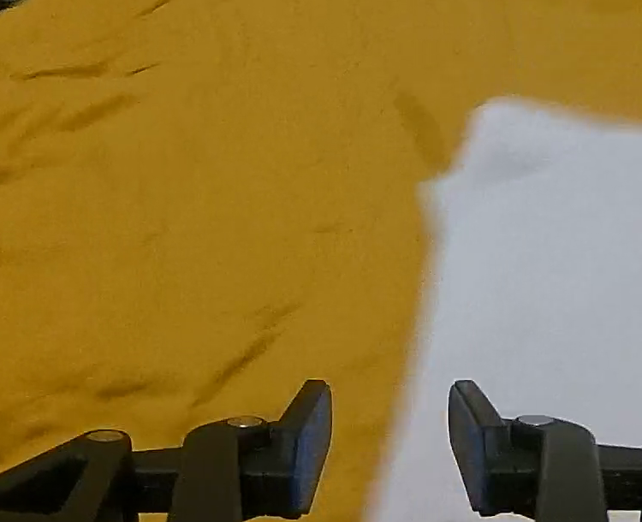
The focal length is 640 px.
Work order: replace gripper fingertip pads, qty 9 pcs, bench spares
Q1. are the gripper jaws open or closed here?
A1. Open

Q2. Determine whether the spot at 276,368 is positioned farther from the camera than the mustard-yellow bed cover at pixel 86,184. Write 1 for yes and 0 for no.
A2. 0

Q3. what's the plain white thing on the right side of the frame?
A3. It looks like a piece of white cloth.

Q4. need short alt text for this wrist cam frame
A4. Open gripper over yellow and white fabric

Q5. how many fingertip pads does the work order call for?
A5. 9 pcs

